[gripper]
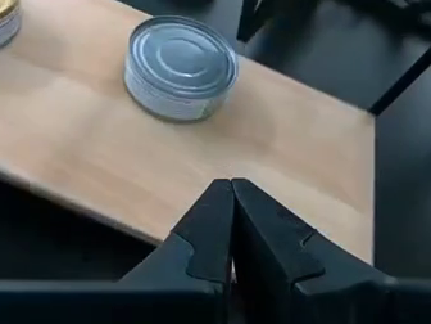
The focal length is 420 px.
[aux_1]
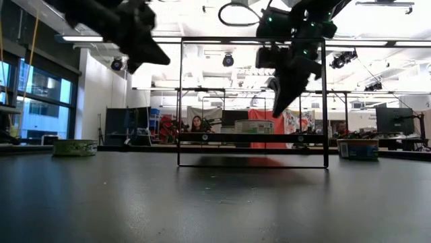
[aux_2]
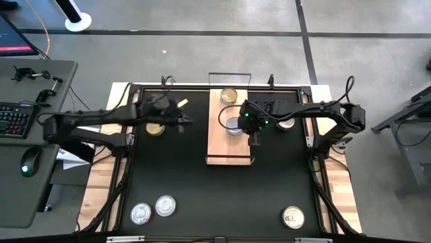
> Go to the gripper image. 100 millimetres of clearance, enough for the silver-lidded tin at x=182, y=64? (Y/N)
Y
